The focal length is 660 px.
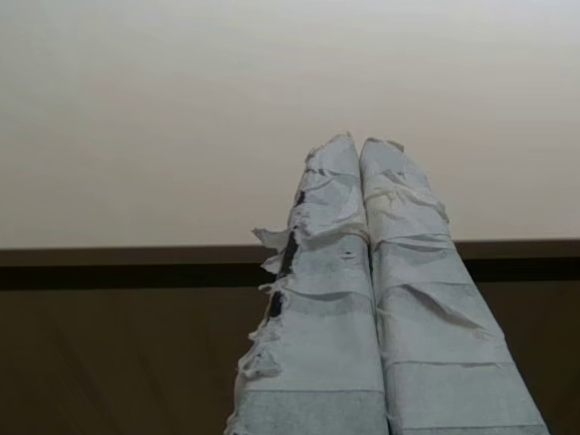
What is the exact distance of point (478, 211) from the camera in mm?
315

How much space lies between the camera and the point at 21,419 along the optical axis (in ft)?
1.395

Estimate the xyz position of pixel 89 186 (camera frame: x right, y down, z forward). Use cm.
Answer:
(-10.1, -1.6, 33.0)

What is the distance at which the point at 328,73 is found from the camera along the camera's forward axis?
38.6 centimetres

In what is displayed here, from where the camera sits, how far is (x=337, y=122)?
14.09 inches

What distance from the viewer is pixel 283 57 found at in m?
0.396

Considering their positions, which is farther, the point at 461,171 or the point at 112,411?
the point at 112,411

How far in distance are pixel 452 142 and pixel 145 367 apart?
0.214 m

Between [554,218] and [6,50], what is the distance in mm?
336

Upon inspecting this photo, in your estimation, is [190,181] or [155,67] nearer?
[190,181]

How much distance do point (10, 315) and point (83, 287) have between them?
48 millimetres

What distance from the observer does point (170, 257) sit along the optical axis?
30.9cm

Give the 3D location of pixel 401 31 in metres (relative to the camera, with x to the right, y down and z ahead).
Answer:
(0.071, -0.119, 0.413)

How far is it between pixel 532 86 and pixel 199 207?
0.207 m

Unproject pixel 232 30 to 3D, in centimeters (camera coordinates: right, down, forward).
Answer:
(-3.7, -12.0, 41.6)

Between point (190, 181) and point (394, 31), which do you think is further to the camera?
point (394, 31)

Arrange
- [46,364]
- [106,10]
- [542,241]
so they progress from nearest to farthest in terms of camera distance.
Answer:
1. [542,241]
2. [46,364]
3. [106,10]

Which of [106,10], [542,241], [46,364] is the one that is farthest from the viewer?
[106,10]

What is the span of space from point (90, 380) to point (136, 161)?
139 mm

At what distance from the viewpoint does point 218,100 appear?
0.371 meters

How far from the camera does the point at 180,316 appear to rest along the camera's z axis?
34.0 cm

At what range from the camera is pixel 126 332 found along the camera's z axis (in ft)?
1.148
